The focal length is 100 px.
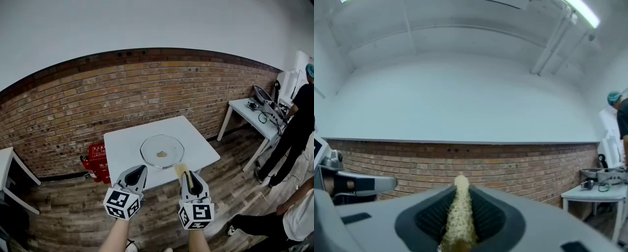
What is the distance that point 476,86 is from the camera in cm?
124.6

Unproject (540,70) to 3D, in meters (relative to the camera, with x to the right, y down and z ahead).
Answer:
(1.411, -1.130, 1.699)

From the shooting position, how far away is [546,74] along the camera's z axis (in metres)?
1.871

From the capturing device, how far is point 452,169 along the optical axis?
0.882 meters

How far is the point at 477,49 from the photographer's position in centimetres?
165.4

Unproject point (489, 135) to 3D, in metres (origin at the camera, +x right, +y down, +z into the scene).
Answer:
(0.180, 0.091, 0.956)

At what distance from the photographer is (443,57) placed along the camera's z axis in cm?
149.5

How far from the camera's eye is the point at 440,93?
44.02 inches

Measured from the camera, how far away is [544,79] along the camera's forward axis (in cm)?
174.4

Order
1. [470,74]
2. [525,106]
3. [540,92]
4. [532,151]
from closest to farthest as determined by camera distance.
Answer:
[532,151], [525,106], [470,74], [540,92]

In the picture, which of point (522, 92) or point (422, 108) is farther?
point (522, 92)

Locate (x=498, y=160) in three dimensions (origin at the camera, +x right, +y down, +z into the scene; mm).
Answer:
(296, 360, 995)

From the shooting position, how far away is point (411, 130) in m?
0.862

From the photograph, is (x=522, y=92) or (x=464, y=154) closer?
(x=464, y=154)

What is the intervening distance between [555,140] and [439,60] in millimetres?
2060

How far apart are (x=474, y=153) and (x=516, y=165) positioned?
1.590 ft

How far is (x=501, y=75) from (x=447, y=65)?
33.36 inches

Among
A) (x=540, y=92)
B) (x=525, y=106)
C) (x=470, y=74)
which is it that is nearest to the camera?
(x=525, y=106)

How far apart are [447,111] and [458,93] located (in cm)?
27.6

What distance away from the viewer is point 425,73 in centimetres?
125.8

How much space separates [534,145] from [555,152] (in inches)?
15.65

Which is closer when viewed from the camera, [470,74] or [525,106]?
[525,106]

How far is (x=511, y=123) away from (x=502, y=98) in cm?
35.5
